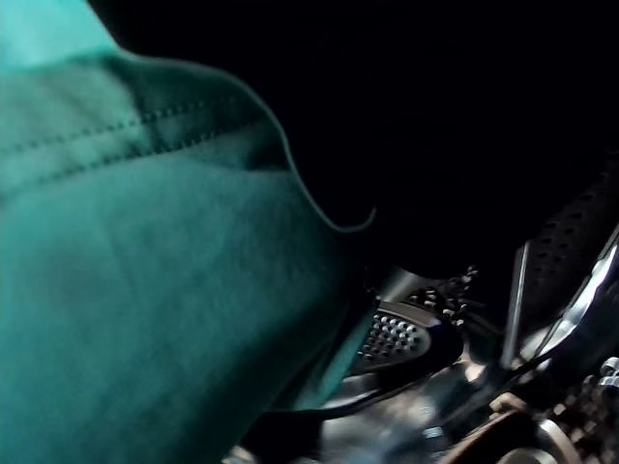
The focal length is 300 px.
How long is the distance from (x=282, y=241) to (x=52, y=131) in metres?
0.053

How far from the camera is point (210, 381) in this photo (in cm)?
7.2

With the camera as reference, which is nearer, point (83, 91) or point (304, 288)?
point (83, 91)

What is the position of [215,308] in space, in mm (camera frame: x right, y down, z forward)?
(-24, 14, 72)

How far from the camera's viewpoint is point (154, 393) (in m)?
0.064

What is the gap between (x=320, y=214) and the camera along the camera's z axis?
90 mm

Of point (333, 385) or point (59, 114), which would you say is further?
point (333, 385)

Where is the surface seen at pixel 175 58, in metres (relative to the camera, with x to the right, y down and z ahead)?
(-0.028, -0.039, 0.062)

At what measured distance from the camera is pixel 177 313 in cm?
6.8

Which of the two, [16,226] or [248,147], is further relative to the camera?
[248,147]

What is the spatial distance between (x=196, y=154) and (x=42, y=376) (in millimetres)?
53

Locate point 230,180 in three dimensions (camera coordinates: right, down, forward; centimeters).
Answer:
(-2.1, -1.7, 7.6)

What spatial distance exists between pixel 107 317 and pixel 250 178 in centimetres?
4.4

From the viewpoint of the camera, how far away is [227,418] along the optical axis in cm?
7.7

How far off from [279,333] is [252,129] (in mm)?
53

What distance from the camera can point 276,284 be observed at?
81mm

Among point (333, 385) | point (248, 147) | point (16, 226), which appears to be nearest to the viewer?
point (16, 226)

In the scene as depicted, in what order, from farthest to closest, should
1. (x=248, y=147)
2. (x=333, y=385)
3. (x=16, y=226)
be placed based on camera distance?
(x=333, y=385) → (x=248, y=147) → (x=16, y=226)

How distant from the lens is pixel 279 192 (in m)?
0.082

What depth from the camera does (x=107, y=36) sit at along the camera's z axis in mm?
62

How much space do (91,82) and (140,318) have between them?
5.0 centimetres

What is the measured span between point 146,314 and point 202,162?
0.121ft

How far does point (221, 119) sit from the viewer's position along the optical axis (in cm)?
7.2
